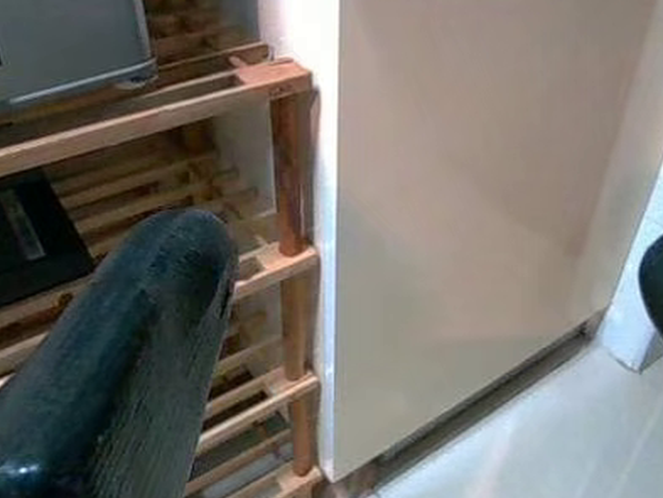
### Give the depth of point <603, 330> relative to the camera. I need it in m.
Around 1.045 m

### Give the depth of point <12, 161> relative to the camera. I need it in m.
Around 0.441 m

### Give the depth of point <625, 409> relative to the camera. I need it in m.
Around 0.942 m

